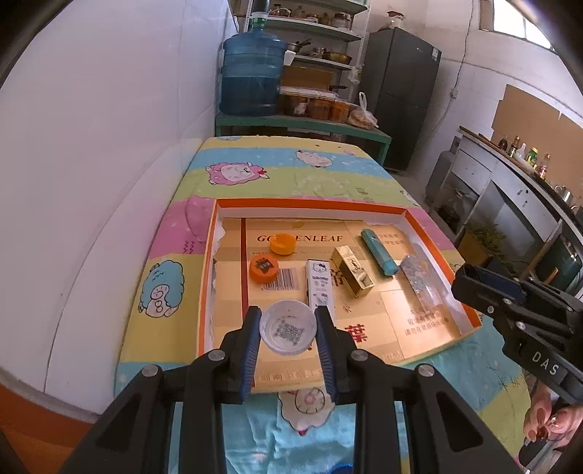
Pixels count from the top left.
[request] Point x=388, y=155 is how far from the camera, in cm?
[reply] 186.6
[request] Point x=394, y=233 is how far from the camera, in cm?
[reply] 32.5
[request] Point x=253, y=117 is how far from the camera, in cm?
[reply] 77.8
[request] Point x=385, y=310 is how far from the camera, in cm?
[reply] 22.4
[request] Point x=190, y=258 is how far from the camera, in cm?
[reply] 24.3
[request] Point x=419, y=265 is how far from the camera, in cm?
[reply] 25.3
